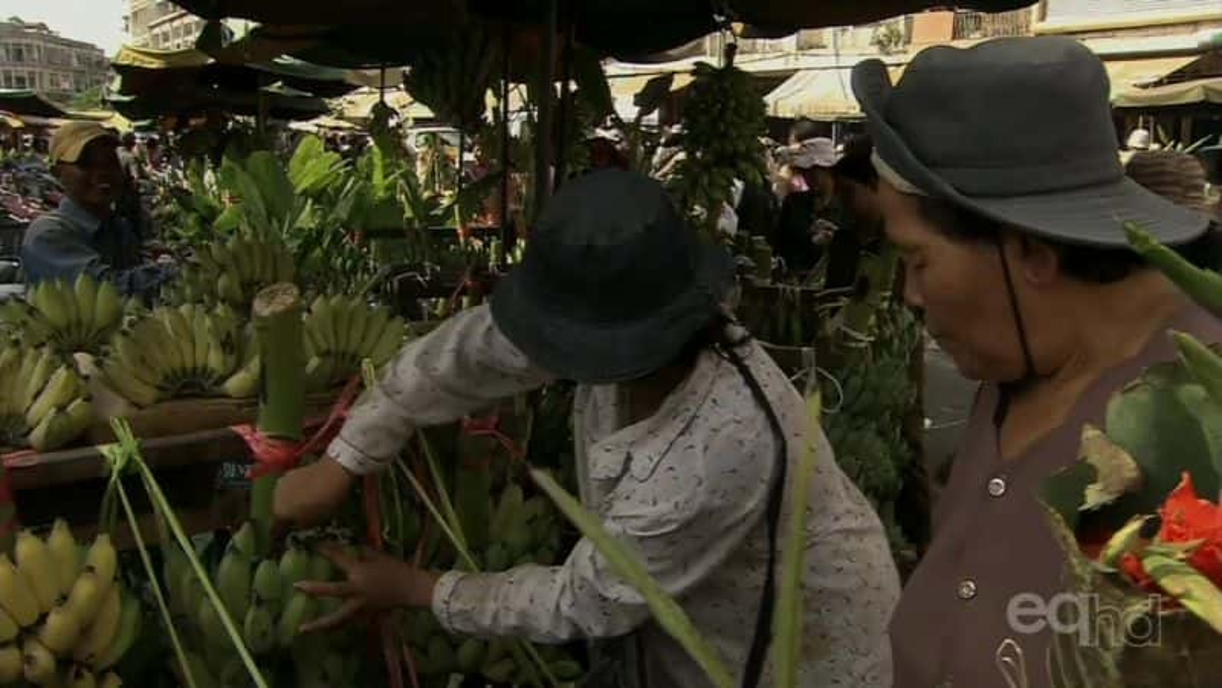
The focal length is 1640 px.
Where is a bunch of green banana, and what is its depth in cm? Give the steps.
Position in the image: (718, 141)
Edge pixels: (703, 228), (732, 64)
Span in the image = sqrt((732 - 703)^2 + (228 - 64)^2) = 167 px
Actual span: about 49.4 cm
Depth = focal length * actual span / span in the image = 1640 * 49.4 / 167 = 485.1 cm
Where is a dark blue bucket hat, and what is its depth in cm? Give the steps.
Position in the image: (610, 280)
Edge pixels: (506, 335), (698, 234)
Span in the image = sqrt((698 - 506)^2 + (335 - 234)^2) = 217 px
Actual span: about 25.6 cm
Depth = focal length * actual span / span in the image = 1640 * 25.6 / 217 = 193.5 cm
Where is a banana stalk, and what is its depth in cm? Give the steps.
Position in the image: (278, 387)
Edge pixels: (266, 552), (284, 283)
Span in the image = sqrt((284 - 266)^2 + (552 - 283)^2) = 270 px
Actual span: about 30.9 cm
Depth = focal length * actual span / span in the image = 1640 * 30.9 / 270 = 187.7 cm
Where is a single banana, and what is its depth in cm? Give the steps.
Position in the image: (37, 569)
Edge pixels: (23, 531), (52, 607)
Span in the image = sqrt((52 - 23)^2 + (607 - 531)^2) = 81 px
Actual span: about 9.1 cm
Depth = focal length * actual span / span in the image = 1640 * 9.1 / 81 = 184.2 cm
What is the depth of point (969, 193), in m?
1.65
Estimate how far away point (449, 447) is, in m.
2.18
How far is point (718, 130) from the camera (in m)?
4.87
